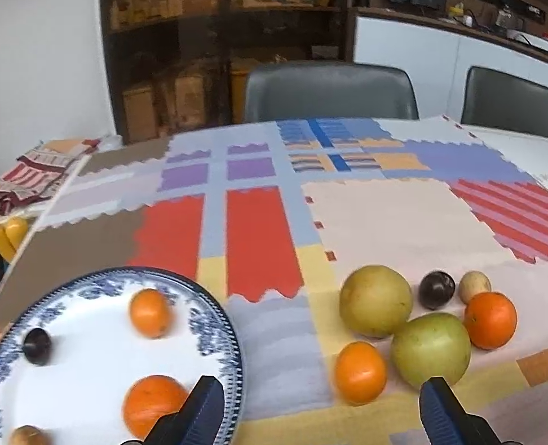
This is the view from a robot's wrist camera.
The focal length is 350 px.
The z-distance from the camera to the green apple near 431,350 is 6 inches.
Seen from the camera, the patchwork cloth near 400,226 lies at a depth of 13 inches.
The real-world distance between the green apple near 431,350 and the yellow-green pear near 375,299 is approximately 2 inches.
The z-distance from the camera to the yellow-green pear near 375,299 is 8 inches.
When the dark plum near 37,344 and the spot at 327,29 are compared by distance to the camera, the closer is the dark plum near 37,344.
Of the two, the blue-rimmed white plate near 83,398 and the spot at 527,146, the one nearest the camera is the blue-rimmed white plate near 83,398.
In camera coordinates, the spot at 303,281 has a depth of 11 inches.
The range offset of the spot at 481,340 beyond the spot at 434,436 is 4 inches.
